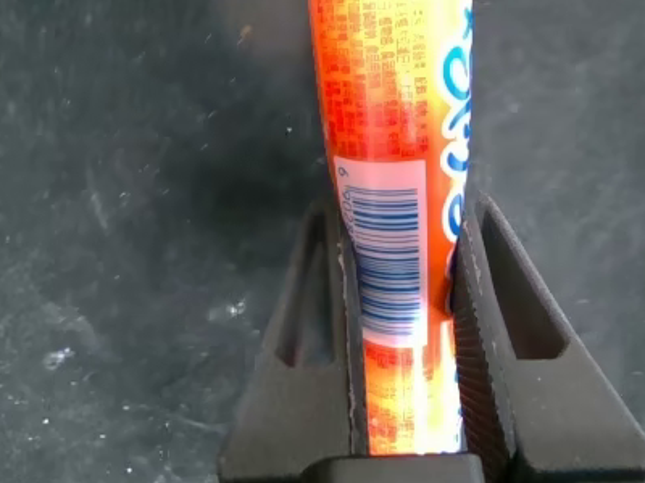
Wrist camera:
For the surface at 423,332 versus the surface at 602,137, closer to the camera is the surface at 423,332.
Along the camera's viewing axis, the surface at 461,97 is 8.5 cm out.
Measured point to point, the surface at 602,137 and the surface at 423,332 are 12.8 cm apart.
